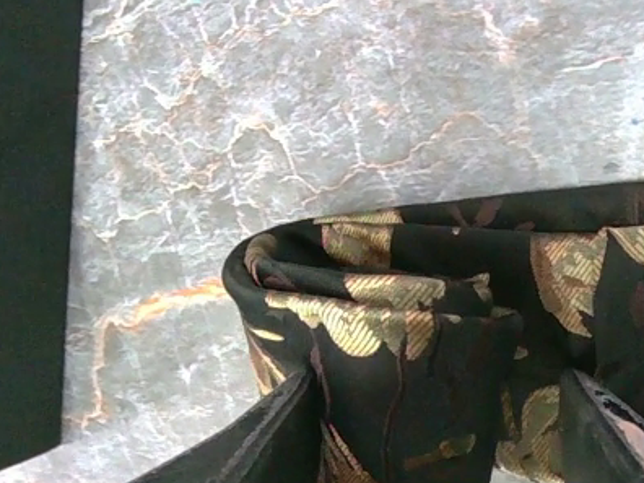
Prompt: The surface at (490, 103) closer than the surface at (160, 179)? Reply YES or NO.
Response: YES

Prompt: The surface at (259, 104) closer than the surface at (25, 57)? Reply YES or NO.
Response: YES

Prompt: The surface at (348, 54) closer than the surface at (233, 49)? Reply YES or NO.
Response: YES

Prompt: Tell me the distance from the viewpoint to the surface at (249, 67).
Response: 19.7 cm

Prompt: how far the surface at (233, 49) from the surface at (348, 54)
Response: 4.1 cm

